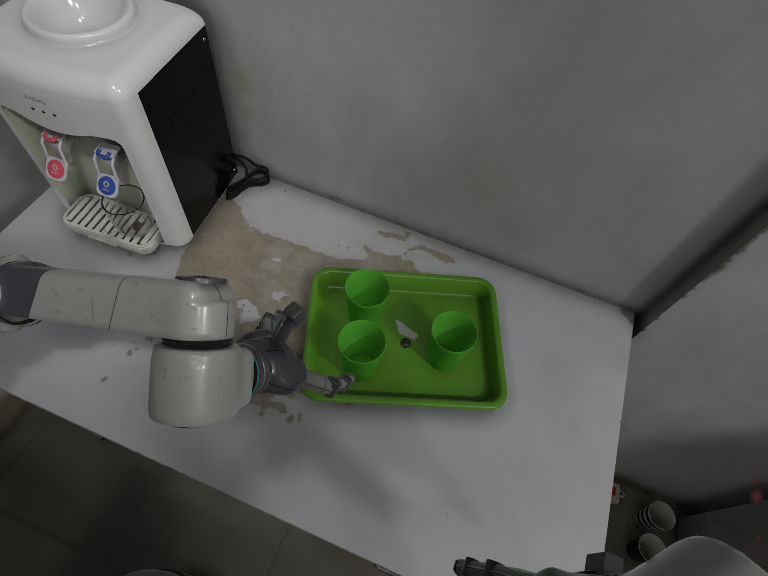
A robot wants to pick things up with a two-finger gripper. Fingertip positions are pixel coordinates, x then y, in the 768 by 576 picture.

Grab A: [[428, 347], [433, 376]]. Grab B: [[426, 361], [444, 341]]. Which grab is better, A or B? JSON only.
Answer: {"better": "B", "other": "finger_hits_object"}

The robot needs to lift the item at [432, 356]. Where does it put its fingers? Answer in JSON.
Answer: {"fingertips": [[421, 340], [468, 366]]}

